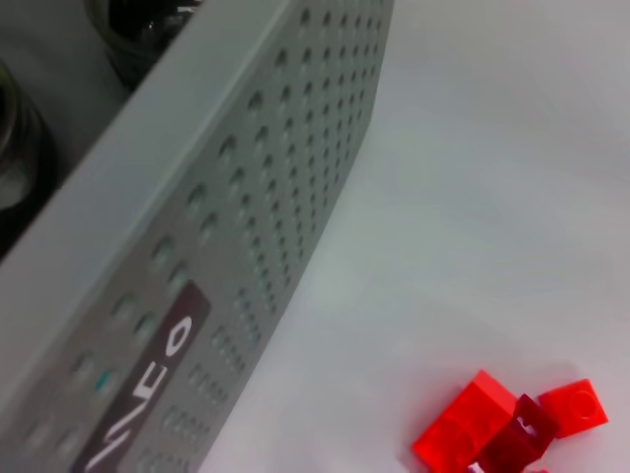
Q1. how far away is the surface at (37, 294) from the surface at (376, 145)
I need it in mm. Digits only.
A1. 203

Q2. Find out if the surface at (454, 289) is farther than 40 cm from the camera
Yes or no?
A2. No.

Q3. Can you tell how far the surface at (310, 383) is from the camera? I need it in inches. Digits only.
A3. 8.5

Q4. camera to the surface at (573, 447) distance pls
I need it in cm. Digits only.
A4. 20.8

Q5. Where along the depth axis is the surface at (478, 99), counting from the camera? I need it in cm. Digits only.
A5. 26.4

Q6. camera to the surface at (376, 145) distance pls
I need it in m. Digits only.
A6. 0.255

